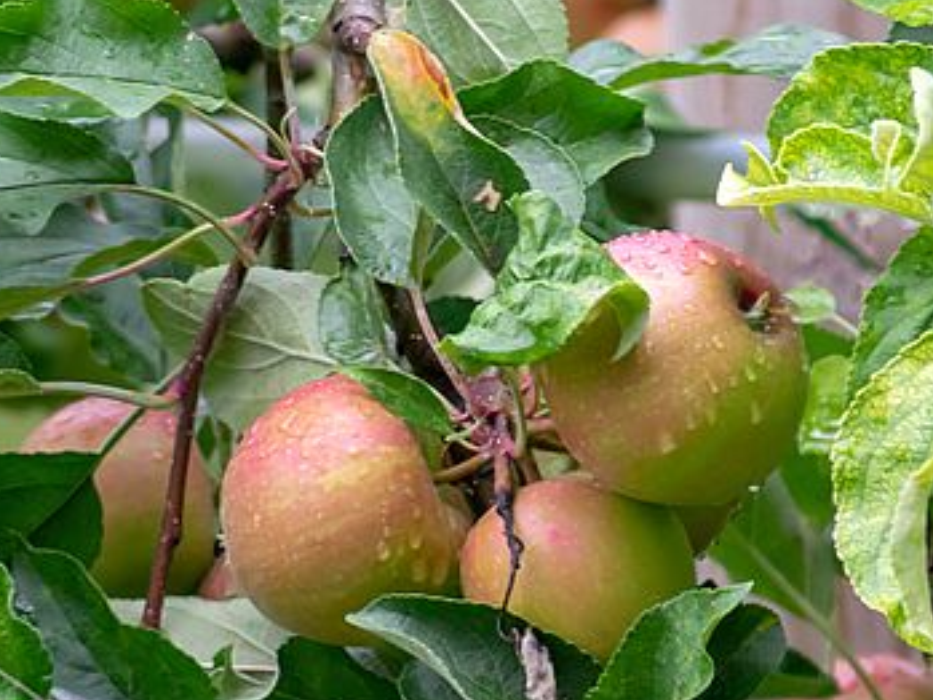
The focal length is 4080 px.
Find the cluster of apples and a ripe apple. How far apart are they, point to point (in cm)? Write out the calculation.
Cluster of apples: at (423, 533), depth ≈ 106.6 cm
Ripe apple: at (683, 378), depth ≈ 103.5 cm
Difference in the image plane ≈ 7.7 cm
Depth difference = 106.6 - 103.5 = 3.1 cm
Distance = sqrt(difference in the image plane^2 + depth difference^2) = sqrt(7.7^2 + 3.1^2) = 8.3 cm
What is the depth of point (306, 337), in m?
1.118
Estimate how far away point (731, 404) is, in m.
1.042
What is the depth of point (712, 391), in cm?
103.8
